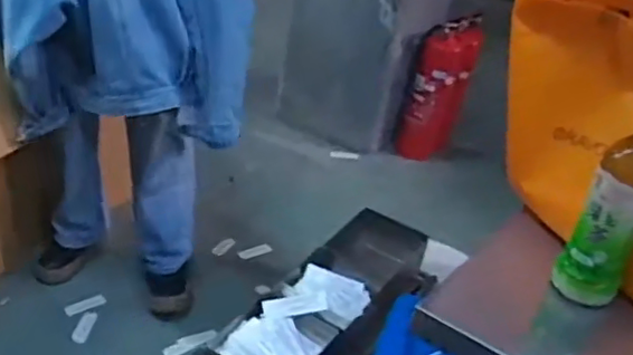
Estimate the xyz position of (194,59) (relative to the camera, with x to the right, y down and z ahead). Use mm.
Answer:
(-241, -229, 1321)

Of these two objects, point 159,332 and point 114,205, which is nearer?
point 159,332

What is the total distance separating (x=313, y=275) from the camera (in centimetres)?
104.6

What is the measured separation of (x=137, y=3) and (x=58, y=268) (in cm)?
68.2

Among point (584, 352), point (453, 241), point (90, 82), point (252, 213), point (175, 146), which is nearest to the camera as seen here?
point (584, 352)

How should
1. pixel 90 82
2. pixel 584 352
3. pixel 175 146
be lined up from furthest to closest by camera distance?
pixel 175 146 > pixel 90 82 > pixel 584 352

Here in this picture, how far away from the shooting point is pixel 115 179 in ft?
5.709

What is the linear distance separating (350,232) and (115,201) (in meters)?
0.737

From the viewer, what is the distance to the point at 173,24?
1.275 meters

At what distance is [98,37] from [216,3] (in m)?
0.232

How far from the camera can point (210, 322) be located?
4.956 feet

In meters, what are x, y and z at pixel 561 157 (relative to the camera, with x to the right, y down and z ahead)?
(0.284, -0.021, 0.817)

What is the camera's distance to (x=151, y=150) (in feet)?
4.735

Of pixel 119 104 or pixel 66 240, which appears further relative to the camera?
pixel 66 240

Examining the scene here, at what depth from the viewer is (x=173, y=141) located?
1437mm

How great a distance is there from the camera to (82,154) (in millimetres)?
1437

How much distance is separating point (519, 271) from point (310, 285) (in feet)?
1.059

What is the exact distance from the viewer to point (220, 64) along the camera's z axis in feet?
4.417

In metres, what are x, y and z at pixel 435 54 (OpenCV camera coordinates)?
(0.412, -0.429, 2.457)

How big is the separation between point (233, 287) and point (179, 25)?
65.1cm

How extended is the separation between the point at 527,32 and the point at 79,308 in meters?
1.115

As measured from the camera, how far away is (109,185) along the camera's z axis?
1.738m
